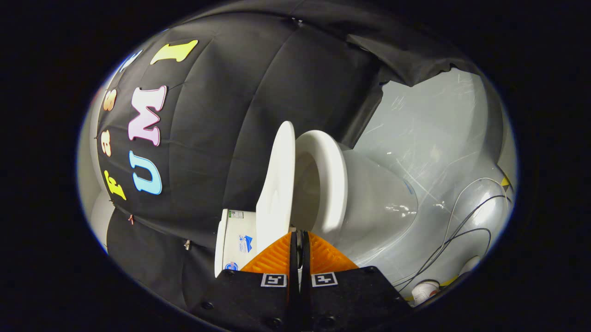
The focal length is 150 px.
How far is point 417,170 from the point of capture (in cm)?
42.5

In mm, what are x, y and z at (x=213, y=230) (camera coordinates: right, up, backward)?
(-668, -519, -958)

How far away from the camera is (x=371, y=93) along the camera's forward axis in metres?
0.65

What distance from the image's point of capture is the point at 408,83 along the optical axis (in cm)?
48.8

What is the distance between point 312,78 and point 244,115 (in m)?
0.36

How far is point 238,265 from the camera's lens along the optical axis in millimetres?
377

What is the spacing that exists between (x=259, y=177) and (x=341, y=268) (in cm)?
76.1

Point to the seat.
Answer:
[329,179]

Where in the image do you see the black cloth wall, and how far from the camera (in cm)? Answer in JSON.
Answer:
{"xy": [240, 115], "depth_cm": 59.4}

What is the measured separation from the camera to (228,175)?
0.75m

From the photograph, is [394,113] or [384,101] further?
[384,101]

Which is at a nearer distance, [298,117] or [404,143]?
[404,143]

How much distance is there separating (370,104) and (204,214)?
1.28 meters

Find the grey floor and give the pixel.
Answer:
[429, 124]

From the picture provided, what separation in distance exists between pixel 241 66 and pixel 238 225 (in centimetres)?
75.8

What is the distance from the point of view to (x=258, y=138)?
67.6 centimetres

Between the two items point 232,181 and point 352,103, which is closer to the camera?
point 352,103

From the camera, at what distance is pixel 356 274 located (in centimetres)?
6.4

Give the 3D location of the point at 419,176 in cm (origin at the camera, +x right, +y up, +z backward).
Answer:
(42.5, -1.9, -41.5)

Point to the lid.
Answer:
[277, 184]

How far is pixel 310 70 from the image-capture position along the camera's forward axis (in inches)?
21.10

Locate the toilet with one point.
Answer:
[370, 202]
